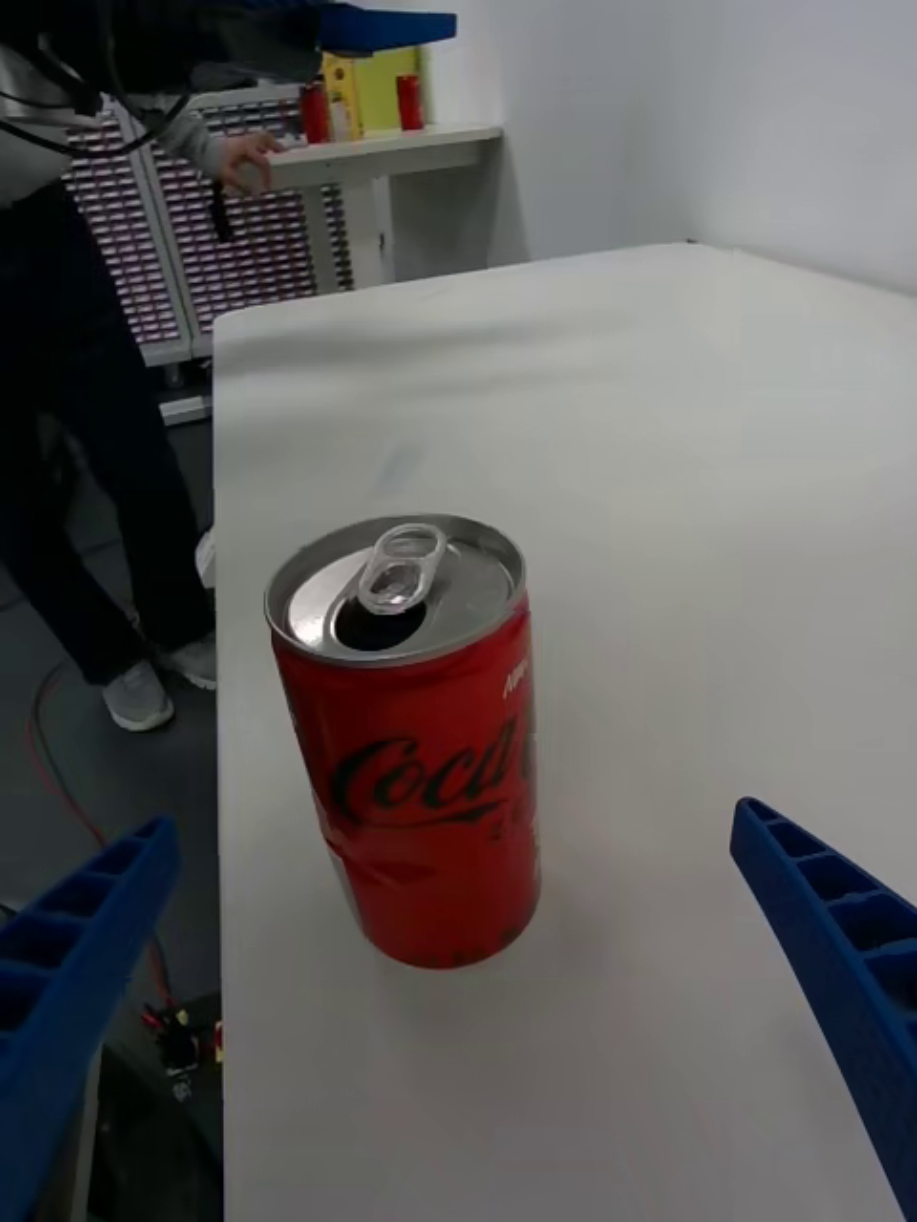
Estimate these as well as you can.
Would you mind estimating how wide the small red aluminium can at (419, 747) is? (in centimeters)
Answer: About 4.8 centimeters.
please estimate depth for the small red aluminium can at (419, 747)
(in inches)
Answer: The depth is 5.5 inches.
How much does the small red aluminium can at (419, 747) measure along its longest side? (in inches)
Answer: Approximately 4.3 inches.
